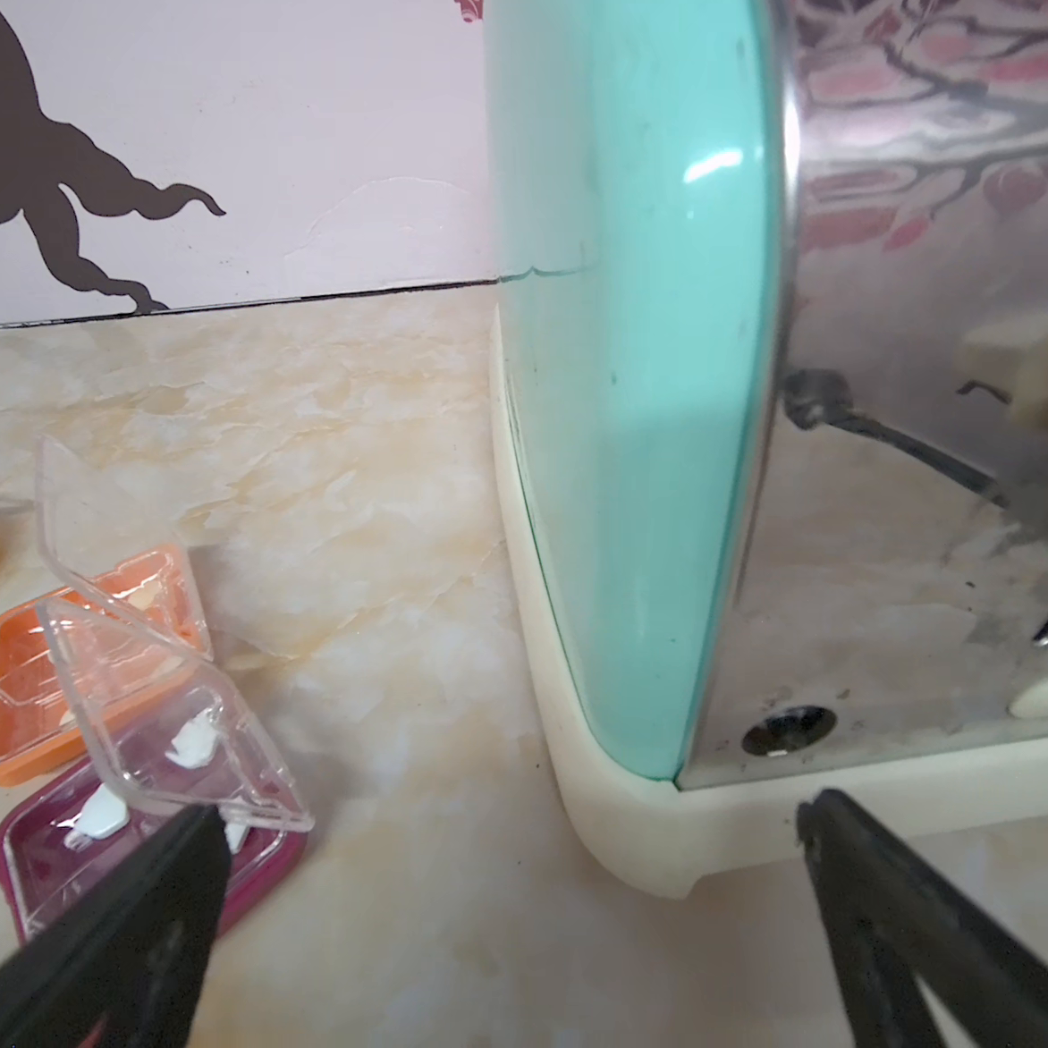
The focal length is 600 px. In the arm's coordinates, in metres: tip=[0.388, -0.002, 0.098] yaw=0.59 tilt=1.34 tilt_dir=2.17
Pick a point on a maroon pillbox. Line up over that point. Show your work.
Maroon pillbox: pixel (48, 859)
Spot straight below the gripper: (544, 1000)
Offset right in the image ≈ -0.137 m
Offset up in the image ≈ 0.028 m
Image right, in the arm's axes = (cos(yaw), sin(yaw)) = (cos(0.59), sin(0.59)) = (0.831, 0.556)
Image up, in the arm's axes = (-sin(yaw), cos(yaw)) = (-0.556, 0.831)
Move = offset right × image right + offset up × image up = -0.137 × (0.831, 0.556) + 0.028 × (-0.556, 0.831) = (-0.129, -0.053) m
Target = tip + move = (0.388, -0.002) + (-0.129, -0.053) = (0.259, -0.055) m
Distance to move = √((-0.129)² + (-0.053)²) = 0.139 m
Lined up before moving (within 0.02 m)? 0.139 ≥ 0.02, so no
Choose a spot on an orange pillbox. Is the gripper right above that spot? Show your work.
Orange pillbox: pixel (29, 699)
Spot straight below the gripper: (544, 1000)
Offset right in the image ≈ -0.171 m
Offset up in the image ≈ 0.075 m
Image right, in the arm's axes = (cos(yaw), sin(yaw)) = (cos(0.59), sin(0.59)) = (0.831, 0.556)
Image up, in the arm's axes = (-sin(yaw), cos(yaw)) = (-0.556, 0.831)
Move = offset right × image right + offset up × image up = -0.171 × (0.831, 0.556) + 0.075 × (-0.556, 0.831) = (-0.184, -0.033) m
Target = tip + move = (0.388, -0.002) + (-0.184, -0.033) = (0.204, -0.035) m
Distance to move = √((-0.184)² + (-0.033)²) = 0.187 m
Lined up (within 0.02 m)? 0.187 ≥ 0.02, so no
